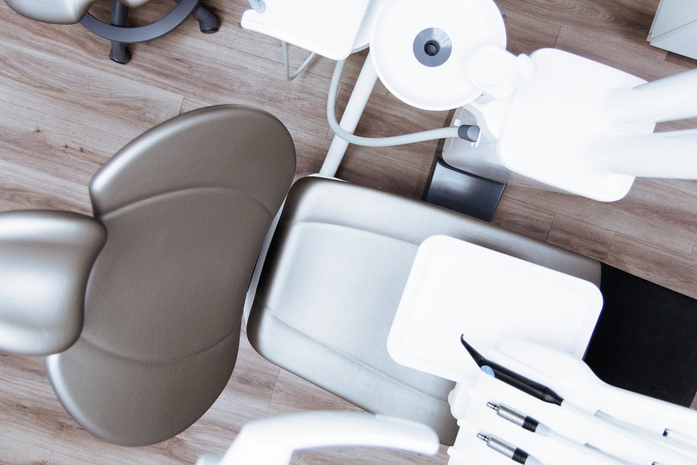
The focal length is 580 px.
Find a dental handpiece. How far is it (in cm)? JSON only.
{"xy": [549, 433], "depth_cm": 71.9}
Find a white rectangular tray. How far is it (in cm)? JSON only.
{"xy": [485, 307], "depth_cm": 94.2}
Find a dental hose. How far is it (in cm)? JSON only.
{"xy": [387, 139], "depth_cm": 123.4}
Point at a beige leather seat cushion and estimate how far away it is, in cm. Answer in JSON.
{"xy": [365, 293], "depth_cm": 102.1}
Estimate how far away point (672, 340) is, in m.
1.121
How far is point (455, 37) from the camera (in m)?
0.896
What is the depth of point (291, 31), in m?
0.964
